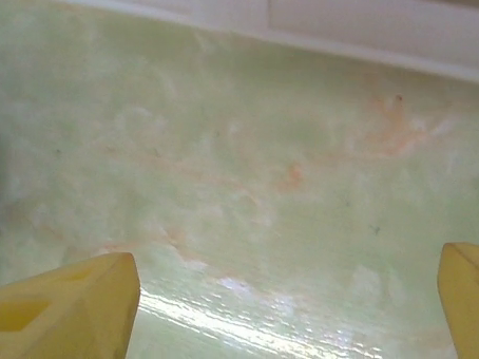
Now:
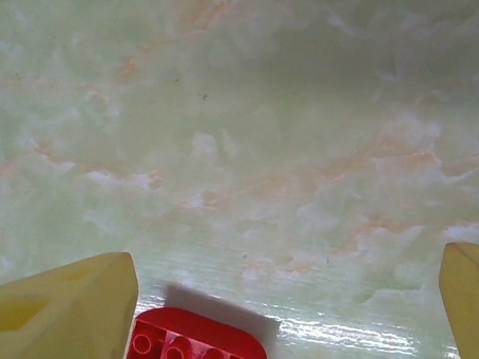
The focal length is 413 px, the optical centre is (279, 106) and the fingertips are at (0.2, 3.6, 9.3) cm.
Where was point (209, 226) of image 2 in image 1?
out of view
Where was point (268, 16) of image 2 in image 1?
[471, 158]
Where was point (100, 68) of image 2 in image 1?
[257, 167]
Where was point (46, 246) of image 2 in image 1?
[159, 345]
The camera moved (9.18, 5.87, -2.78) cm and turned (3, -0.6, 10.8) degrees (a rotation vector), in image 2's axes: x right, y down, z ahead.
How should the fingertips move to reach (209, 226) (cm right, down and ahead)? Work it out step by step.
Same point in image 1: out of view, so can't triangulate
Estimated depth: about 20.2 cm
Right of the camera = (x - centre x) * depth / focal length = (209 - 279) * 20.2 / 413 = -3.4 cm
Down from the camera = (y - centre y) * depth / focal length = (226 - 106) * 20.2 / 413 = 5.9 cm
From the fingertips = (right, down, depth) - fingertips = (-3.4, 5.9, 20.2) - (0.2, 3.6, 9.3) = (-3.6, 2.3, 10.9) cm
Between the fingers? no
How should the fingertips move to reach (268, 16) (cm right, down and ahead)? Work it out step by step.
Same point in image 1: (471, 158)
Lens distortion: small
Without the rotation = (471, 158) rotated by (-3, 0.6, -10.8) degrees = (486, 142)
Disparity in x = 486 - 268 = 218 px
Pixels from centre = 486 - 279 = 207 px
Depth = (focal length * move right - pixels from centre * move ahead) / disparity = (413 * 9.18 - 207 * (-2.78)) / 218 = (3791.34 - (-575.46)) / 218 = 4366.8 / 218 = 20.0 cm
Right of the camera = (x - centre x) * depth / focal length = (268 - 279) * 20.0 / 413 = -0.5 cm
Down from the camera = (y - centre y) * depth / focal length = (16 - 106) * 20.0 / 413 = -4.4 cm
From the fingertips = (right, down, depth) - fingertips = (-0.5, -4.4, 20.0) - (0.2, 3.6, 9.3) = (-0.7, -8.0, 10.7) cm
Between the fingers? no
